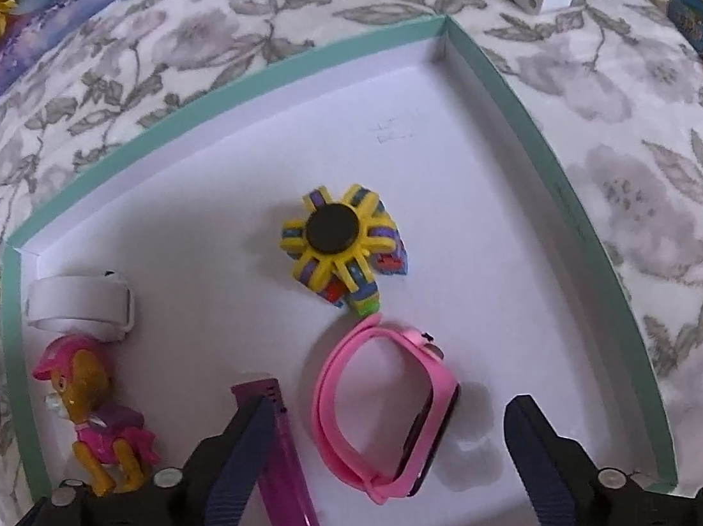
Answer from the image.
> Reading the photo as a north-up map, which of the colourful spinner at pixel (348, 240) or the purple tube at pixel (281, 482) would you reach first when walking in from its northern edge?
the colourful spinner
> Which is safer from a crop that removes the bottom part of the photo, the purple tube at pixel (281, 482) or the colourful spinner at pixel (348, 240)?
the colourful spinner
